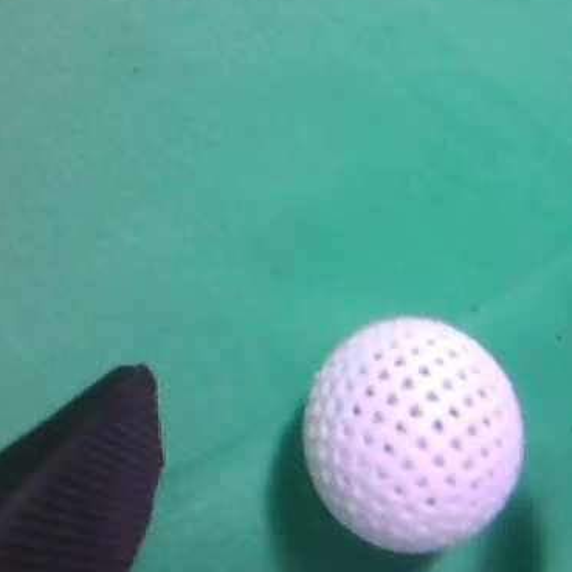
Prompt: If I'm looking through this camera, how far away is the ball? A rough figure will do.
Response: 0.12 m

